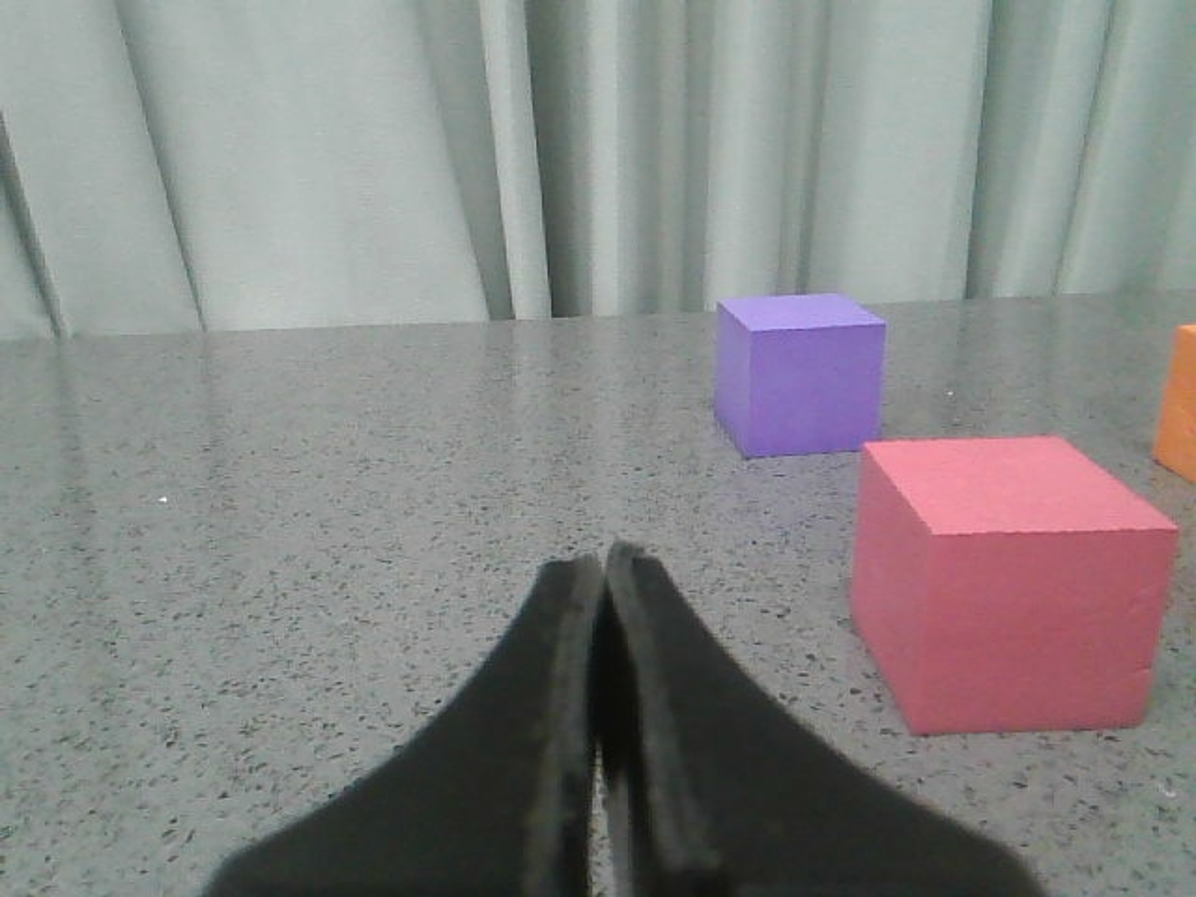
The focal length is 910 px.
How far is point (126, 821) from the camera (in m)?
0.219
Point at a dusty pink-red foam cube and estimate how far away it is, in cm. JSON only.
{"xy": [1011, 578], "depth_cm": 22.4}
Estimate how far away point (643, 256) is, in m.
0.667
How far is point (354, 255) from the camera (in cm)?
63.6
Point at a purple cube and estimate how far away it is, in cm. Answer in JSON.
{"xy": [798, 355], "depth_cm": 39.7}
